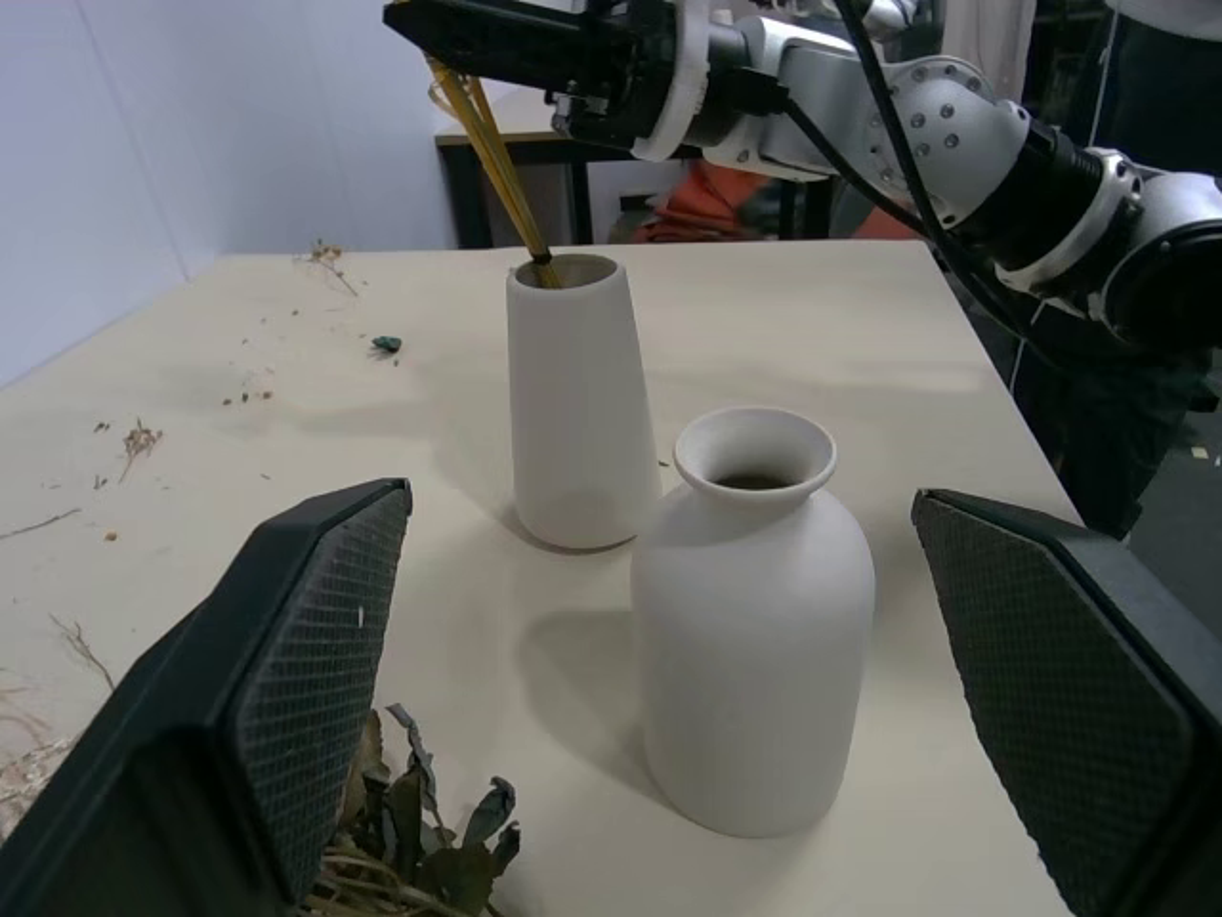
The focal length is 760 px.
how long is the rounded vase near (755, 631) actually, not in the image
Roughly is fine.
0.14 m.
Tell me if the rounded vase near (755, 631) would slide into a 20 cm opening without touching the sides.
Yep.
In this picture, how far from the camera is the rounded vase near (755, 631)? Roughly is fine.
0.21 m.
